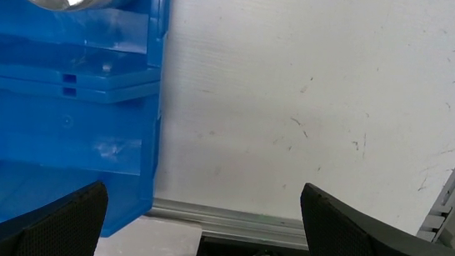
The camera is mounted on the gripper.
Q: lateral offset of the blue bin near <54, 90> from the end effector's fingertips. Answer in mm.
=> 125 to the left
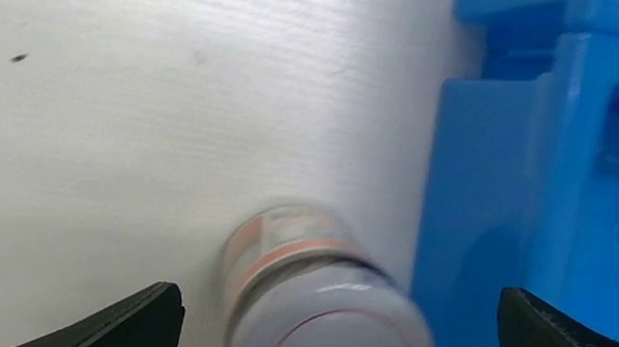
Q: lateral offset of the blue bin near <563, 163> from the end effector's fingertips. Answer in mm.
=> 57 to the right
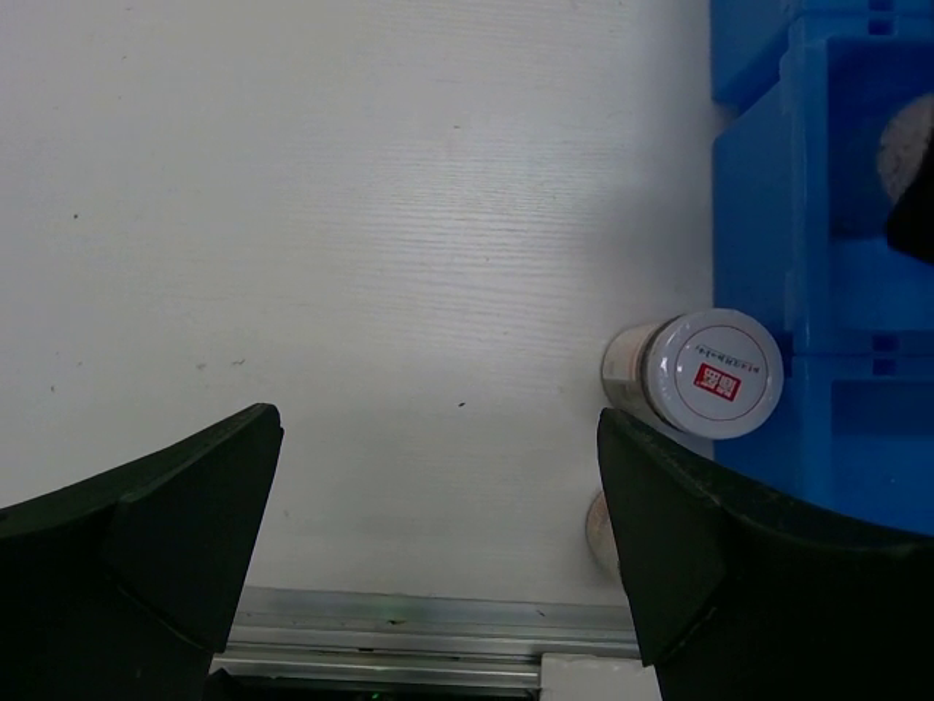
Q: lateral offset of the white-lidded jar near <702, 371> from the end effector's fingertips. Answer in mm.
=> 119 to the right
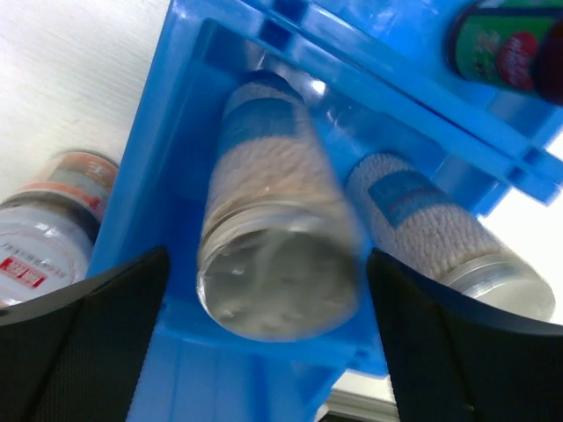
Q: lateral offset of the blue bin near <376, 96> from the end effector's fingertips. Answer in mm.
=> 44 to the right
